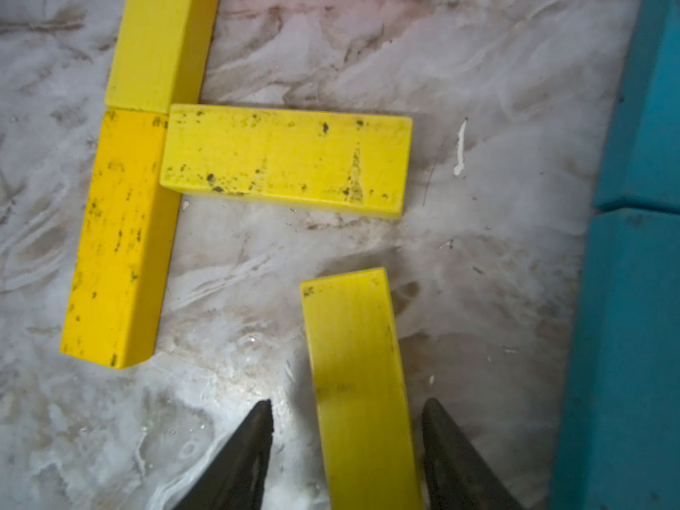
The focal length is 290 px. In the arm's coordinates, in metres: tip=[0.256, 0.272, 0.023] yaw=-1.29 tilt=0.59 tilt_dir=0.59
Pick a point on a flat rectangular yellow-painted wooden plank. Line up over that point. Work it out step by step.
Flat rectangular yellow-painted wooden plank: at (357, 375)
Going straight down, the gripper lands at: (349, 416)
Error right in the picture ≈ 0.003 m
Error up in the picture ≈ 0.015 m
Picture right, in the arm's axes = (cos(yaw), sin(yaw)) = (cos(-1.29), sin(-1.29)) = (0.277, -0.961)
Picture up, in the arm's axes = (-sin(yaw), cos(yaw)) = (0.961, 0.277)
Move = error right × picture right + error up × picture up = 0.003 × (0.277, -0.961) + 0.015 × (0.961, 0.277) = (0.015, 0.001) m
Goal = tip + move = (0.256, 0.272) + (0.015, 0.001) = (0.271, 0.273) m
Length of the move = √(0.015² + 0.001²) = 0.015 m
Lined up already (within 0.02 m)? 0.015 < 0.02, so yes
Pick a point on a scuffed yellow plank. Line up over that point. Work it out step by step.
Scuffed yellow plank: at (287, 158)
Going straight down, the gripper lands at: (349, 416)
Error right in the picture ≈ -0.022 m
Error up in the picture ≈ 0.080 m
Picture right, in the arm's axes = (cos(yaw), sin(yaw)) = (cos(-1.29), sin(-1.29)) = (0.277, -0.961)
Picture up, in the arm's axes = (-sin(yaw), cos(yaw)) = (0.961, 0.277)
Move = error right × picture right + error up × picture up = -0.022 × (0.277, -0.961) + 0.080 × (0.961, 0.277) = (0.071, 0.043) m
Goal = tip + move = (0.256, 0.272) + (0.071, 0.043) = (0.327, 0.315) m
Length of the move = √(0.071² + 0.043²) = 0.083 m
Lined up already (within 0.02 m)? 0.083 ≥ 0.02, so no
